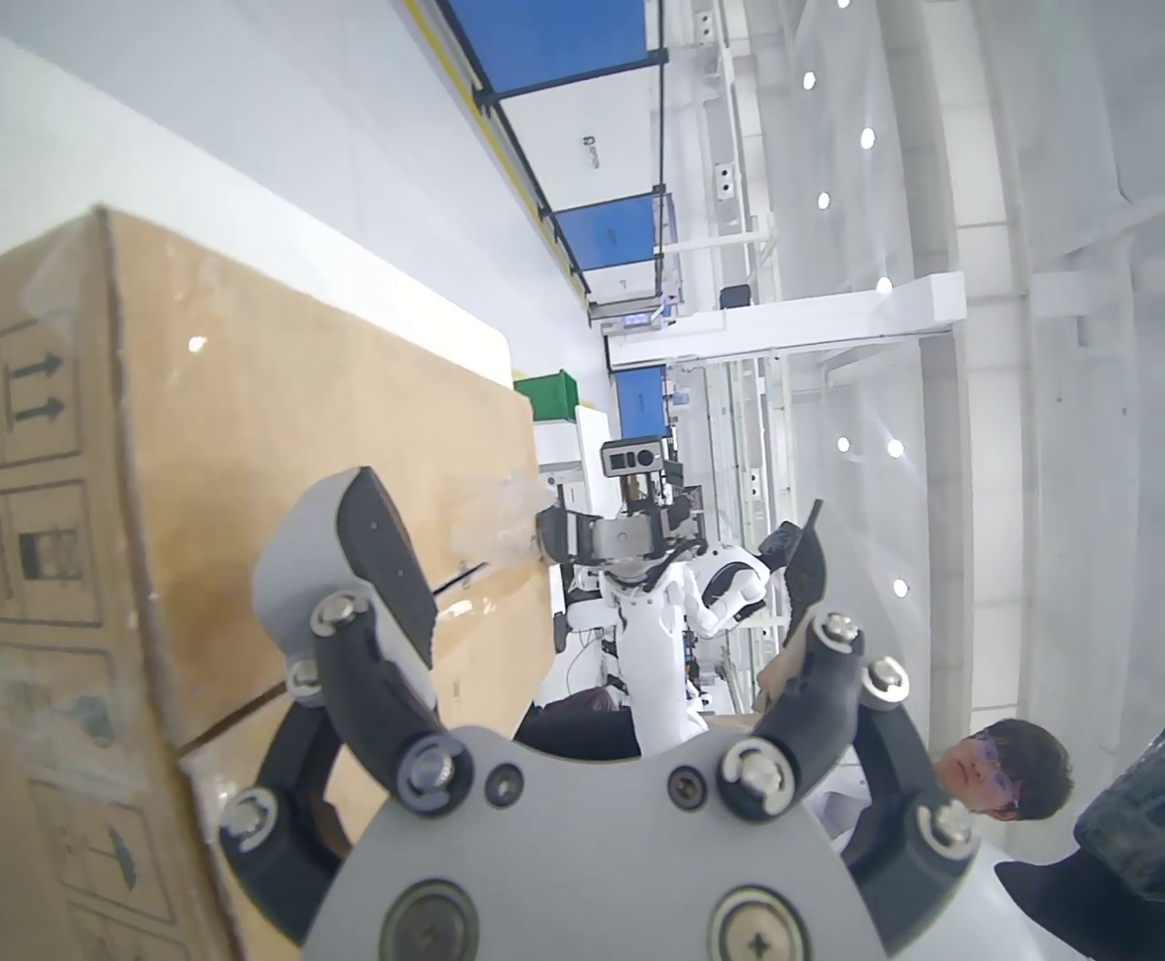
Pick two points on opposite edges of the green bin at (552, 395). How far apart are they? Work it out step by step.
True span ≈ 21.5 cm
Edge pixels: (543, 376), (553, 420)
Span in pixels = √((553 − 543)² + (420 − 376)²) = 45 px
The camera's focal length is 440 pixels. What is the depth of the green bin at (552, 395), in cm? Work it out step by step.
Distance from the camera = focal length × true span ÷ span in pixels = 440 × 21.5 ÷ 45 = 210.2 cm
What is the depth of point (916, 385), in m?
4.58
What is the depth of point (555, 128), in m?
2.87
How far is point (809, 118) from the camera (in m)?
4.98
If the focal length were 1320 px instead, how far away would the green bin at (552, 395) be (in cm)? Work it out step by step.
Distance from the camera = focal length × true span ÷ span in pixels = 1320 × 21.5 ÷ 45 = 630.7 cm
